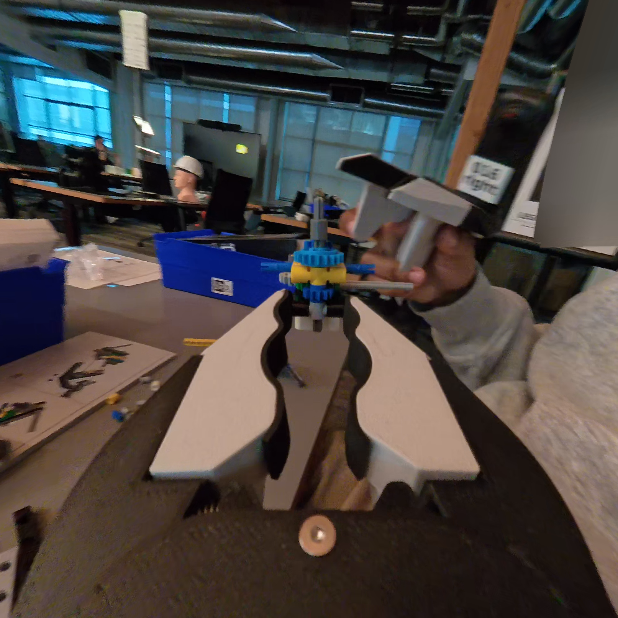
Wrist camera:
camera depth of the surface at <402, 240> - 0.26 meters
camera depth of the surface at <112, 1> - 4.37 meters
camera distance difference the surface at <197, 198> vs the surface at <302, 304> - 3.02 meters
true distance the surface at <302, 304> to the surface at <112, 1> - 6.31 meters
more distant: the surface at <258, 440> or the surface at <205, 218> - The surface at <205, 218>
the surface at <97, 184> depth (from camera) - 2.32 meters
